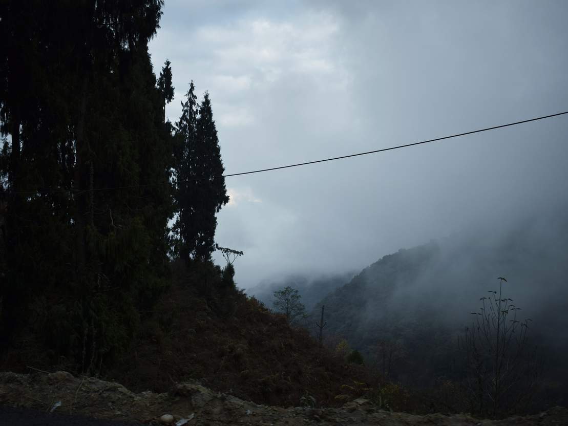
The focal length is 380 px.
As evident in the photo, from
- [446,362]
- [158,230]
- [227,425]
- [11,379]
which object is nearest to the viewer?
[227,425]

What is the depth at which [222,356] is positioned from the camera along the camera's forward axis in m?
18.2

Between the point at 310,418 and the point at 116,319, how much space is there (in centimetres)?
791

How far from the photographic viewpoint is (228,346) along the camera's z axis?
62.2 ft

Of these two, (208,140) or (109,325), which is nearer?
(109,325)

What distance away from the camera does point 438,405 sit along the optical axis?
6135 millimetres

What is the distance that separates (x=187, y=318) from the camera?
20880 millimetres

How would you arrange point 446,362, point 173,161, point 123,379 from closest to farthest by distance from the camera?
point 123,379
point 173,161
point 446,362

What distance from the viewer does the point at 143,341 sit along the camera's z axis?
15985 millimetres

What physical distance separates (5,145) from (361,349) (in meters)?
74.5

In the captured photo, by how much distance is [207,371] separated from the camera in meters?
15.8

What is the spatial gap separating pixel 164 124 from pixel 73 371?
12569mm

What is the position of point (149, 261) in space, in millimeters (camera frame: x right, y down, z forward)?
(-5224, 1883, 14981)

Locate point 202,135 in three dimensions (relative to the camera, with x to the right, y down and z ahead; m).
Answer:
(-5.72, -5.41, 26.84)

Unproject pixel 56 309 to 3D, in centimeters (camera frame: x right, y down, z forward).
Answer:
(-534, 226, 905)

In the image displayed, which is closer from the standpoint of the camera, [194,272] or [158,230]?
[158,230]

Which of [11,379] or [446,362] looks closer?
[11,379]

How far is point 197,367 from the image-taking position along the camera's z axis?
1598cm

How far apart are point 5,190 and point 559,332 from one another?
3200 inches

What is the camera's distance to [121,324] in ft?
34.0

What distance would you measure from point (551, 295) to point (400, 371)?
135ft

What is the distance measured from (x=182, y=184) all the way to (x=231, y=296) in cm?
804

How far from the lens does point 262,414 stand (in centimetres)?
397
